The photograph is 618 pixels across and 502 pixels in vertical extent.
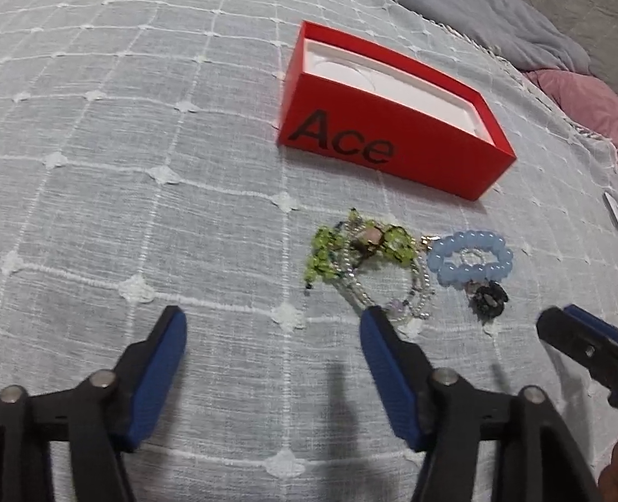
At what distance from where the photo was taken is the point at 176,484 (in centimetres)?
10.2

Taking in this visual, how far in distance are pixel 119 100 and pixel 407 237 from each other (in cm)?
21.5

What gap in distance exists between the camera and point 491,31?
68.3 centimetres

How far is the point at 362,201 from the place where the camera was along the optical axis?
21.2cm

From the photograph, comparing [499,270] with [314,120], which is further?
[499,270]

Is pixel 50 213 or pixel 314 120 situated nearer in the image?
pixel 50 213

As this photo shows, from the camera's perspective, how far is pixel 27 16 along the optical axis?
21.7cm

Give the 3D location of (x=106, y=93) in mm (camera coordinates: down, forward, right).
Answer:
(-116, 190, -147)

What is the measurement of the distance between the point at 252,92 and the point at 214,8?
0.195 metres

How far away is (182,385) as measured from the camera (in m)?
0.125

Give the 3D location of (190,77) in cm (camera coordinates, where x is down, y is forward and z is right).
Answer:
(-13.8, 22.5, -9.2)

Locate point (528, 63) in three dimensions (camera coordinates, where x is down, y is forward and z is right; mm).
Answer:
(-520, 691, 664)

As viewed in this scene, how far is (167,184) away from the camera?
0.169 metres

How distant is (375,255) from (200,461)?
144mm

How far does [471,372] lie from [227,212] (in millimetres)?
171

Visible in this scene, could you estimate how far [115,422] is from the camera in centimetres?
6.0

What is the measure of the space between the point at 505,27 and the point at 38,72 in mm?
1212

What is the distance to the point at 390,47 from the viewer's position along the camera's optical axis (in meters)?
0.393

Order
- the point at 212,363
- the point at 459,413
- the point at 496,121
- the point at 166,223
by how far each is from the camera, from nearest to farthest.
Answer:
1. the point at 459,413
2. the point at 212,363
3. the point at 166,223
4. the point at 496,121

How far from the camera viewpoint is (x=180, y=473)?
106 millimetres

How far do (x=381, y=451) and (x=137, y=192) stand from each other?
0.182 meters

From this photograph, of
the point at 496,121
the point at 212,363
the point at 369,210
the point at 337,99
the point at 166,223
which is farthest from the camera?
the point at 496,121

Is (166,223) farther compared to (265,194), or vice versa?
(265,194)
